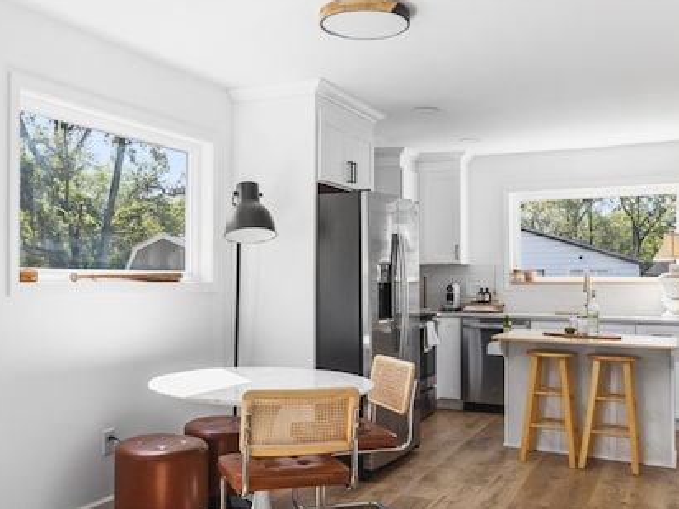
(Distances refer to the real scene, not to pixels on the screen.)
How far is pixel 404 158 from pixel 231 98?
99.7 inches

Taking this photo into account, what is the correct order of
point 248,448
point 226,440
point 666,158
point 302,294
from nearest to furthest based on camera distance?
point 248,448, point 226,440, point 302,294, point 666,158

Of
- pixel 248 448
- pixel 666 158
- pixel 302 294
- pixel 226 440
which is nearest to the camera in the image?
pixel 248 448

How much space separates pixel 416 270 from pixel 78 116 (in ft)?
8.17

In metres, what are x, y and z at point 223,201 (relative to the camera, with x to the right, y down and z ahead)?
(-0.74, -0.34, 4.47)

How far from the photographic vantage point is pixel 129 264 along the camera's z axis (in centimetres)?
392

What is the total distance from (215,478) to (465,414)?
11.2 feet

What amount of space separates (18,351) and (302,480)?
1.41m

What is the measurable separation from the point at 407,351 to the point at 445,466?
780 mm

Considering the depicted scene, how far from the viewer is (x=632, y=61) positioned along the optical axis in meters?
4.19

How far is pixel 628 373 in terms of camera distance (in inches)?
176

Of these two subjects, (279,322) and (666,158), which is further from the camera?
(666,158)

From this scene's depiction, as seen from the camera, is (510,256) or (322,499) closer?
(322,499)

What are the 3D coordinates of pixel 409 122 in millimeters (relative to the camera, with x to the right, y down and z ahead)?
(534, -1019, 5610)

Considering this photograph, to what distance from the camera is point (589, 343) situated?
15.1ft

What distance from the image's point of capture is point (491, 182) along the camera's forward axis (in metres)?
7.25

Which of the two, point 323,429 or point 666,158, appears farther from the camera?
point 666,158

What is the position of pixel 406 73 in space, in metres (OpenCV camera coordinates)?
(0.39, -1.07, 4.28)

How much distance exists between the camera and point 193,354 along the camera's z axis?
4181 millimetres

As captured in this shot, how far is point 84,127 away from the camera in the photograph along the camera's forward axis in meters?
3.63

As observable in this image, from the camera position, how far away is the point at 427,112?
529 centimetres

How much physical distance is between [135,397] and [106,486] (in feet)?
1.59

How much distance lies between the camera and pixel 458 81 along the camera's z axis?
14.7 ft
